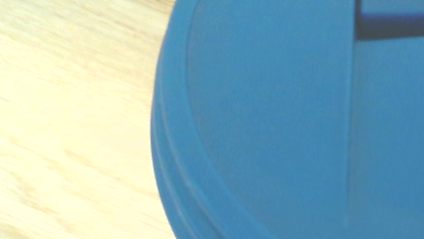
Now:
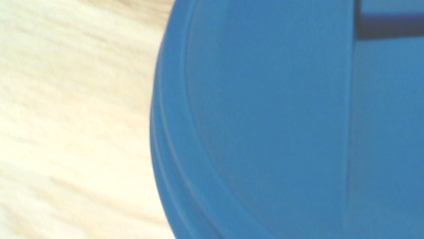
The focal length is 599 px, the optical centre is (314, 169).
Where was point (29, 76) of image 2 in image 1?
[58, 56]
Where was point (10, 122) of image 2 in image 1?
[34, 96]
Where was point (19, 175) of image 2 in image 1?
[35, 146]
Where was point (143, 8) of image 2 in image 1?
[171, 3]
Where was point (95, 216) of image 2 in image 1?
[104, 191]
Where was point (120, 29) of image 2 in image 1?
[148, 20]
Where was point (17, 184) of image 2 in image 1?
[31, 155]
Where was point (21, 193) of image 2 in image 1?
[34, 164]
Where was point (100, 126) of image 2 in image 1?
[119, 105]
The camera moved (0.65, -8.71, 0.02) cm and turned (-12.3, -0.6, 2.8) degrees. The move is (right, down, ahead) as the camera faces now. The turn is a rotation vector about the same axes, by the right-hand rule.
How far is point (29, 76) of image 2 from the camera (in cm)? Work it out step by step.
In image 1: (58, 56)
Lens distortion: small
With the camera's turn undone = (58, 56) rotated by (12.3, 0.6, -2.8) degrees = (40, -70)
Disparity in y = -70 - 76 = -146 px
Pixels from centre = -70 - 169 = -239 px
Depth = (focal length * move down - pixels from centre * move ahead) / disparity = (599 * (-8.71) - (-239) * 0.02) / (-146) = (-5217.29 - (-4.78)) / (-146) = -5212.51 / (-146) = 35.7 cm
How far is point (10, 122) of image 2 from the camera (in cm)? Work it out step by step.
In image 1: (34, 96)
Lens distortion: small
With the camera's turn undone = (34, 96) rotated by (12.3, 0.6, -2.8) degrees = (22, -25)
Disparity in y = -25 - 122 = -147 px
Pixels from centre = -25 - 169 = -194 px
Depth = (focal length * move down - pixels from centre * move ahead) / disparity = (599 * (-8.71) - (-194) * 0.02) / (-147) = (-5217.29 - (-3.88)) / (-147) = -5213.41 / (-147) = 35.5 cm
